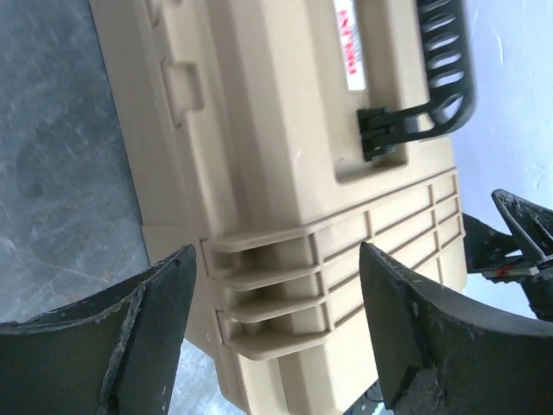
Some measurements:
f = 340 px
Estimate how far from the lens the spot at pixel x=240, y=215 is. Reply in plain English.
Looks like 0.170 m.
More than 0.2 m between the camera and the spot at pixel x=269, y=126? Answer yes or no.
No.
What's the distance from my viewpoint to the spot at pixel x=22, y=31? Reply in plain English.
The spot at pixel x=22, y=31 sits about 0.265 m away.
I'd like to know the distance between the spot at pixel x=152, y=251 and the spot at pixel x=269, y=126. Reply in plain English.
That's roughly 0.193 m.
